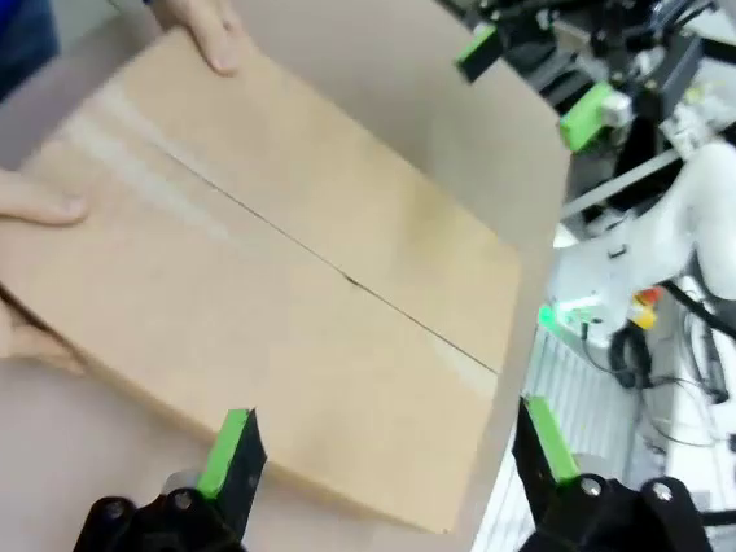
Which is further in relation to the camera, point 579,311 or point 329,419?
point 579,311

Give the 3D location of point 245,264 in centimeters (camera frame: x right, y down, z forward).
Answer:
(-7.2, -0.6, 27.2)

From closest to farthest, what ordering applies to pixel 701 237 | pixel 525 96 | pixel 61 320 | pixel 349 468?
pixel 61 320
pixel 349 468
pixel 701 237
pixel 525 96

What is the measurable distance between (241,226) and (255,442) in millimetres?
176

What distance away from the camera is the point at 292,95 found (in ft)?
1.088

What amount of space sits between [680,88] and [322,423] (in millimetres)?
278

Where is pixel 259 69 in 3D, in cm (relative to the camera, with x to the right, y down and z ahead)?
(-8.0, -15.5, 32.4)

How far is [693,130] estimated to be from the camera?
5.839 feet

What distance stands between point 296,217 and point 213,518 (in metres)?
0.230

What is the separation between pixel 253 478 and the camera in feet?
0.401

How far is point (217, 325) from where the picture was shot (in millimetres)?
252

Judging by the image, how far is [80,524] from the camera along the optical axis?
0.254 m

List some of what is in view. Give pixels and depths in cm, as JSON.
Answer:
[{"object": "box", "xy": [263, 266], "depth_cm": 27.8}]

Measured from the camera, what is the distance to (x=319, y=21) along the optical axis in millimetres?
523

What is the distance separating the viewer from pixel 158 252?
0.247 meters

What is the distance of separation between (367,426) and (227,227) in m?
0.148

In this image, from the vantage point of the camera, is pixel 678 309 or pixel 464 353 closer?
pixel 464 353

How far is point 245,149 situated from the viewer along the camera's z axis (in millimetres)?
297
